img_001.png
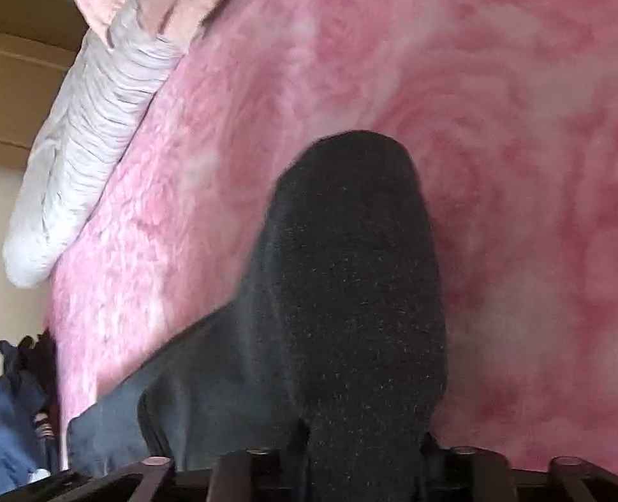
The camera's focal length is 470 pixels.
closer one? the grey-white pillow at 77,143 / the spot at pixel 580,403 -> the spot at pixel 580,403
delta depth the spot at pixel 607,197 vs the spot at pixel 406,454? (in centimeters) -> approx. 2.1cm
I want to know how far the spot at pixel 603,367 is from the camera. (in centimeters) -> approx. 10.9cm
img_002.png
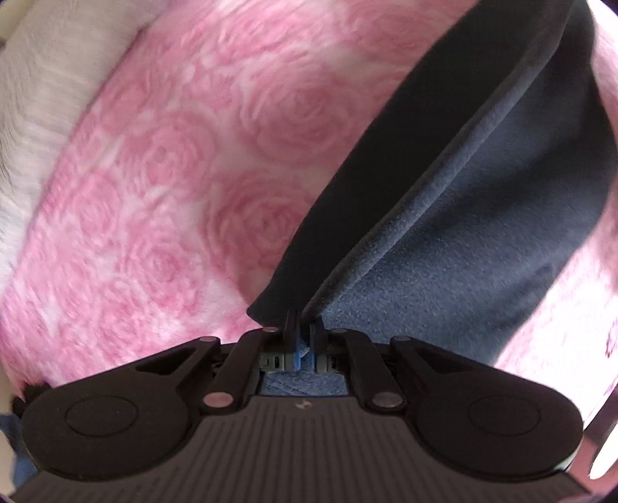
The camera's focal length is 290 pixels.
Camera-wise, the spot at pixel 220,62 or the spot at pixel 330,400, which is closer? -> the spot at pixel 330,400
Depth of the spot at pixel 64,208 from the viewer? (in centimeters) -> approx. 30.7cm
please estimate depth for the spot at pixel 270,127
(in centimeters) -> approx. 25.5cm
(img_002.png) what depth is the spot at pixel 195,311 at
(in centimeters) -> approx. 26.8cm
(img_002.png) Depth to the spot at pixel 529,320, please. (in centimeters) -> approx. 19.7cm
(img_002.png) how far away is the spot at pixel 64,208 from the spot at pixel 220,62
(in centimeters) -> approx. 30.8cm
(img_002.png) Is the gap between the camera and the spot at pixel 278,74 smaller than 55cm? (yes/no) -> yes
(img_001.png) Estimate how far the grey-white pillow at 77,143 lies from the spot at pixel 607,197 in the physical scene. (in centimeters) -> approx. 73.5cm
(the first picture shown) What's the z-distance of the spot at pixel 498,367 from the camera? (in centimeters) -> approx. 13.7cm
